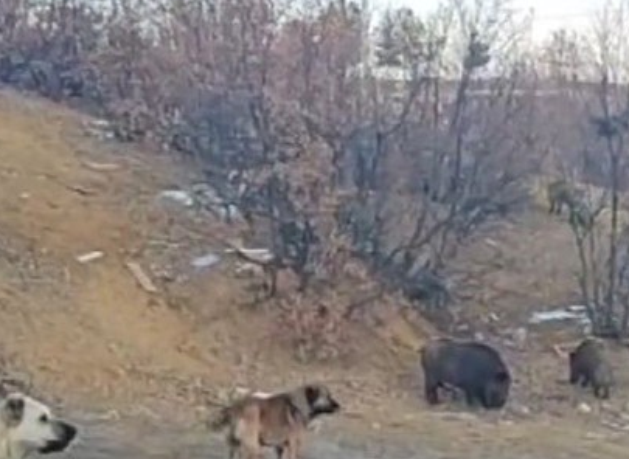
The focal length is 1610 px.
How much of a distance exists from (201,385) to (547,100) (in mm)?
10504

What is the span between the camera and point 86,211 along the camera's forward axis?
21.0 m

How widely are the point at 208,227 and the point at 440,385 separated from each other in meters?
4.86

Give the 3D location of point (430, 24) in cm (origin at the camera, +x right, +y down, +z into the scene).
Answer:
(167, -295, 2310)

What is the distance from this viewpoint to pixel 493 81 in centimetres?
2336

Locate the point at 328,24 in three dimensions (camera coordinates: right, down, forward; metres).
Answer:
(0.19, -2.73, 21.44)

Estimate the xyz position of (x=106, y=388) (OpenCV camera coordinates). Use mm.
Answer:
(-2089, 1598, 16100)

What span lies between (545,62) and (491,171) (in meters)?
3.20

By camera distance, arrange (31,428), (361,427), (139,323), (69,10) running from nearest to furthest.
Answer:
(31,428)
(361,427)
(139,323)
(69,10)

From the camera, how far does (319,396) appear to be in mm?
12451

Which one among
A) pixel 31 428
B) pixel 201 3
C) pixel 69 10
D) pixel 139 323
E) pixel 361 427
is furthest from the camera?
pixel 69 10

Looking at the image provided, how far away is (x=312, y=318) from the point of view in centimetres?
1923

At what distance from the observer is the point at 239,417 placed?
37.7ft

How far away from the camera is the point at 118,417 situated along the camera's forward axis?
48.2 ft

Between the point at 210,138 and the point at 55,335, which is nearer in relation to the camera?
the point at 55,335

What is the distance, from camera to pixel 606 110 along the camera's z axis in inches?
1013

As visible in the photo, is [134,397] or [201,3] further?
[201,3]

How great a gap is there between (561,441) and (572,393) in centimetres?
389

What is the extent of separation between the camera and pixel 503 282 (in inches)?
976

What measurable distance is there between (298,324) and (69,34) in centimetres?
1044

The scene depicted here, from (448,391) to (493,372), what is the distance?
21.8 inches

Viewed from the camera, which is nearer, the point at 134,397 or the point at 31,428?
the point at 31,428

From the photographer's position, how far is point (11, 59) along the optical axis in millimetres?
27261
